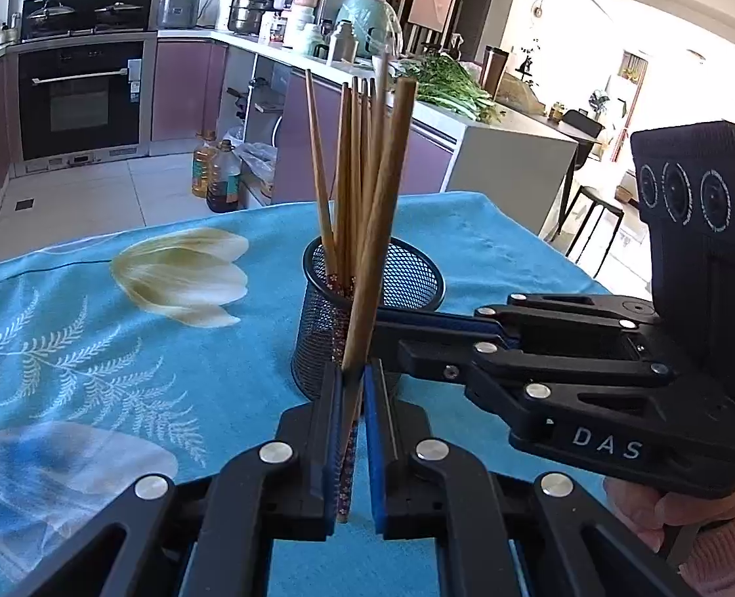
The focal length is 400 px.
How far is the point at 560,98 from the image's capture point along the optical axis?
457.3 cm

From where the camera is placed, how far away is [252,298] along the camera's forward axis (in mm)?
339

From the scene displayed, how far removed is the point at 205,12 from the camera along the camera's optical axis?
2.01 m

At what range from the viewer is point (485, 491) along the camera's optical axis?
0.07 meters

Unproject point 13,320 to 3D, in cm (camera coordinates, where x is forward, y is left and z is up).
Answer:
(22.4, 27.4, -2.4)

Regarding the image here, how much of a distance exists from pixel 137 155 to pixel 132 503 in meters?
2.56

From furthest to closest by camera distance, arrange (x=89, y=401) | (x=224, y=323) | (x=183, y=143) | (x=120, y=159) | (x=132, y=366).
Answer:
(x=183, y=143) > (x=120, y=159) > (x=224, y=323) > (x=132, y=366) > (x=89, y=401)

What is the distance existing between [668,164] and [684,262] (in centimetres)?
3.6

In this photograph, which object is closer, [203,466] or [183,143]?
[203,466]

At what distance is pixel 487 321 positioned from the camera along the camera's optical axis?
0.15 metres

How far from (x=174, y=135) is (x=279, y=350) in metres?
2.37

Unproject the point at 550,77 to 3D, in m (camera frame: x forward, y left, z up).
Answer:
(4.301, -2.436, 2.816)

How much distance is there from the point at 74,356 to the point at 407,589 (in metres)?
0.27

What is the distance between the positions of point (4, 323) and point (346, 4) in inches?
72.64

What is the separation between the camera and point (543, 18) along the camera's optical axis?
3.77 m

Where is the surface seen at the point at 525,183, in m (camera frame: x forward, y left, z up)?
(1.045, -0.449, 0.317)

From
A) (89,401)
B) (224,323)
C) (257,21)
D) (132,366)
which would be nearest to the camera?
(89,401)

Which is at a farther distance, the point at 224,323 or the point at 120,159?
the point at 120,159

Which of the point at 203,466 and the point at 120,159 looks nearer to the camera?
the point at 203,466

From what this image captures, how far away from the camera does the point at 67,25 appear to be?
1.39 m

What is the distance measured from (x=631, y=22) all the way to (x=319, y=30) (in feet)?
16.57

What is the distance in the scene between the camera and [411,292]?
10.84 inches

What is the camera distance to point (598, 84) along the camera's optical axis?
4.69m
